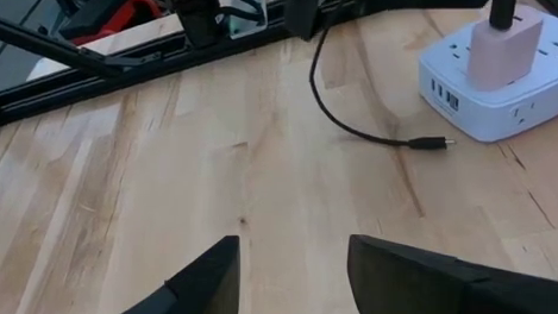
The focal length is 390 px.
Where is the white plastic power strip relative to my fingertips, in my own frame? Reply in plain English.
The fingertips need to go 16.3 centimetres to the right, 0.5 centimetres up and 18.5 centimetres forward.

I need to know whether the pale pink adapter block is less than 10 centimetres from the hand's fingertips. Yes or no?
No.

